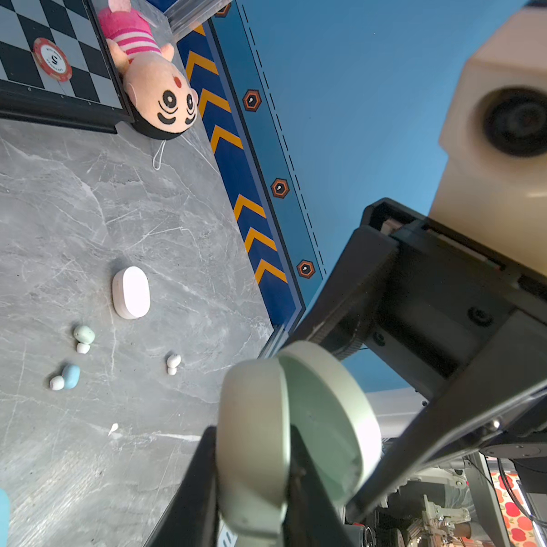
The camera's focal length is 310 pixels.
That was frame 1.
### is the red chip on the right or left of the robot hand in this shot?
Left.

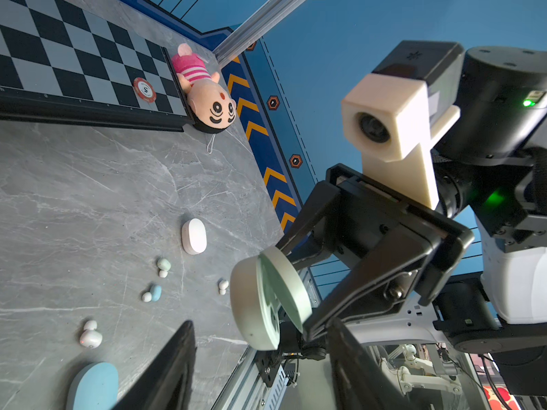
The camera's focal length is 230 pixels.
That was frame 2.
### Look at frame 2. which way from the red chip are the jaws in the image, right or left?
Right.

